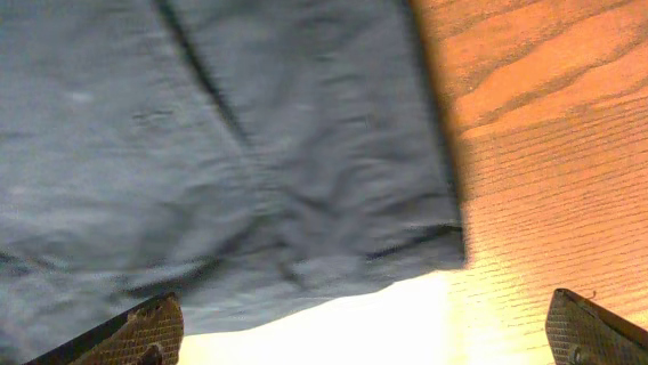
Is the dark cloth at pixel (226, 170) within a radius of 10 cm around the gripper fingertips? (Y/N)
N.
